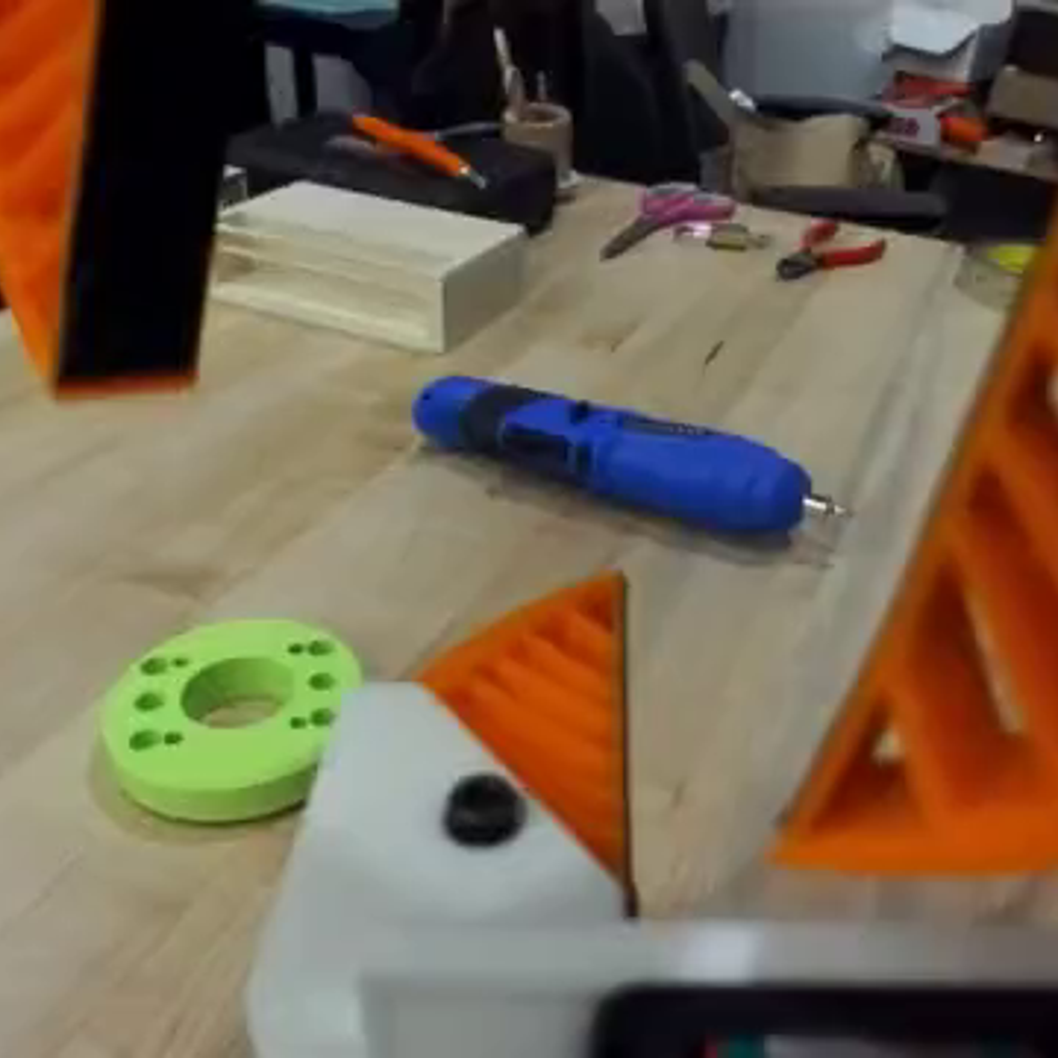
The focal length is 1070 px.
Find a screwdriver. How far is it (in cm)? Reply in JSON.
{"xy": [609, 465], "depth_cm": 51.1}
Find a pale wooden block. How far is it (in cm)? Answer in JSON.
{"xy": [374, 265], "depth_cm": 67.2}
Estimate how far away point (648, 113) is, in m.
1.557
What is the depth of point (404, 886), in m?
0.107
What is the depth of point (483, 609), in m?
0.456
